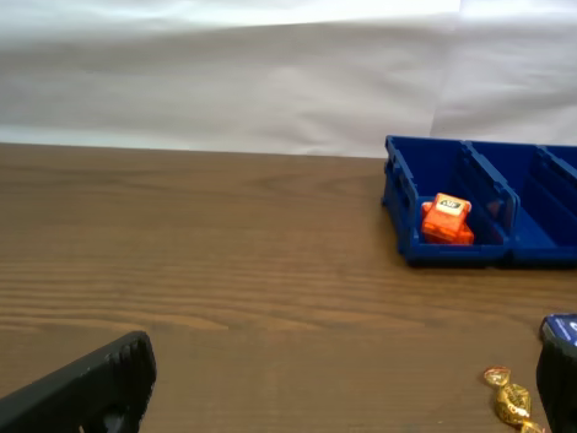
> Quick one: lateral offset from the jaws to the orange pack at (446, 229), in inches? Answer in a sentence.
Compared with the fingertips, the orange pack at (446, 229) sits off to the side by 3.5 inches to the right.
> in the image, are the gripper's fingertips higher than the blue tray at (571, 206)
No.
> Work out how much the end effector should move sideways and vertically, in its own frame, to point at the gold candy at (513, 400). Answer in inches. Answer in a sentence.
The alignment correction needed for the gold candy at (513, 400) in the gripper's own frame is 4.4 inches to the right and 6.3 inches down.
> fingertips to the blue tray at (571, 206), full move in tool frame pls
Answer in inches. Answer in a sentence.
Measured from the fingertips in the end effector's frame, the blue tray at (571, 206) lies 9.2 inches to the right, 4.4 inches down and 13.2 inches forward.
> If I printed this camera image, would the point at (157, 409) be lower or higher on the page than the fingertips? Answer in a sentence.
In the camera image, the point at (157, 409) appears lower than the fingertips.
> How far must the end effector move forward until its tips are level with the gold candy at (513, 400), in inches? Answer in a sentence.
The fingertips would come level with the gold candy at (513, 400) after a forward move of 4.8 inches.
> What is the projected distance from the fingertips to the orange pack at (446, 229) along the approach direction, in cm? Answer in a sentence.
The forward offset of the orange pack at (446, 229) from the gripper's fingertips along the gripper's pointing direction is 28.0 centimeters.
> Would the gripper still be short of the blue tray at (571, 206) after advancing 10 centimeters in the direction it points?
Yes
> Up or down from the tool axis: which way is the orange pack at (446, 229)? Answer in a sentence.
To aim directly at the orange pack at (446, 229), the end effector must shift, in its own frame, down.
